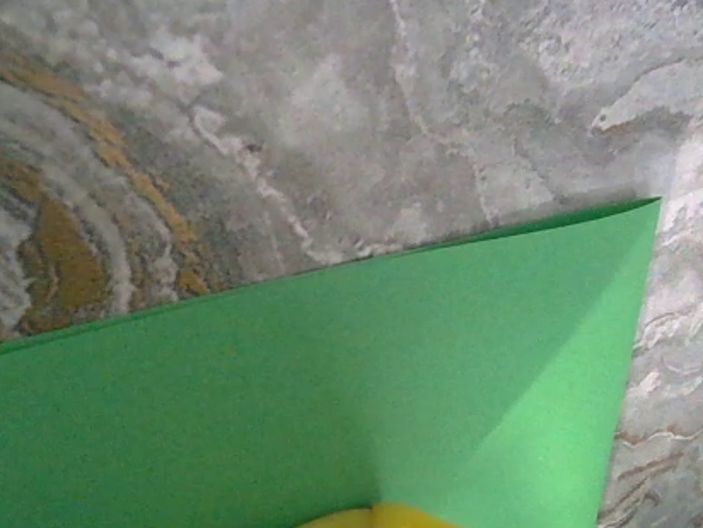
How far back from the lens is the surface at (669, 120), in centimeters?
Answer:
Approximately 9.8 cm.
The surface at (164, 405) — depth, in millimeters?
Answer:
Approximately 66 mm.
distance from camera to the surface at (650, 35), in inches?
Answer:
Approximately 3.5 in.
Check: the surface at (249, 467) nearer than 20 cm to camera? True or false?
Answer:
True.
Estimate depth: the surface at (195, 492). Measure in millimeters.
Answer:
Approximately 72 mm.
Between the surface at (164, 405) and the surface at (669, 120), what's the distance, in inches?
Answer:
Approximately 3.2 in.
